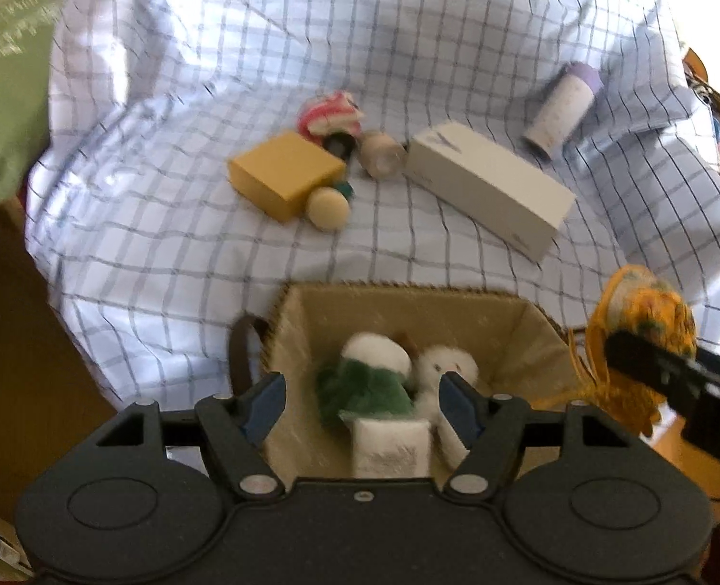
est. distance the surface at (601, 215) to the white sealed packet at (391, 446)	43.9 cm
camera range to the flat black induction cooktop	not in this picture
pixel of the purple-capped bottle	(561, 111)
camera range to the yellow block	31.3 cm
